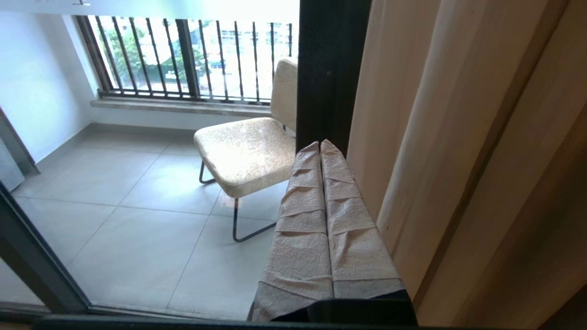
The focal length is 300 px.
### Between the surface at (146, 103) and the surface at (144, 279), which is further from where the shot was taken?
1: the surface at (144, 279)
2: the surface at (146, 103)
2

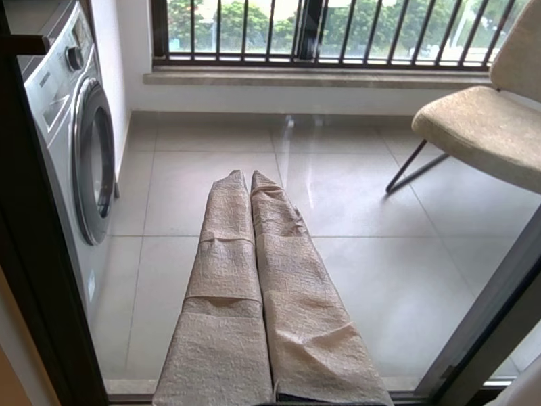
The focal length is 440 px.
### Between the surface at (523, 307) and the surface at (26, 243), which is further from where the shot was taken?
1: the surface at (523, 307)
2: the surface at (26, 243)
1

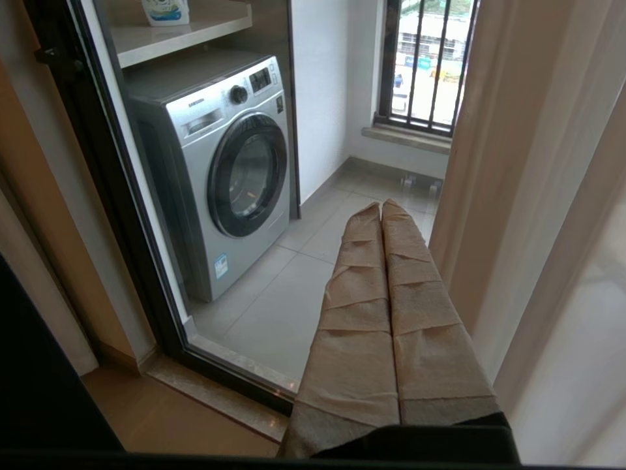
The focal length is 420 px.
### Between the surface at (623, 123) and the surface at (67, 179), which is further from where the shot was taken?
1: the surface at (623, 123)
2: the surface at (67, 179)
2

